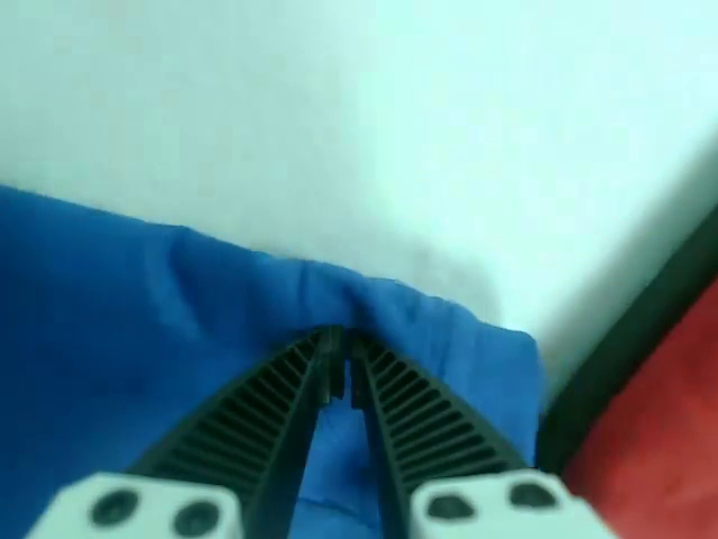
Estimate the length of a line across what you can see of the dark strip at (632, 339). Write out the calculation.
True size ≈ 1.3 cm
Opposite edges: (614, 325), (649, 353)
Size in pixels = √((649 − 614)² + (353 − 325)²) = 45 px
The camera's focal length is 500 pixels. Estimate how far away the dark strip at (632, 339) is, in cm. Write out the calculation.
Depth = focal length × true size ÷ size in pixels = 500 × 1.3 ÷ 45 = 14.4 cm
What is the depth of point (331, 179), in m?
0.13
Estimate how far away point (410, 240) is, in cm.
13.8
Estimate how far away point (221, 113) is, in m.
0.13
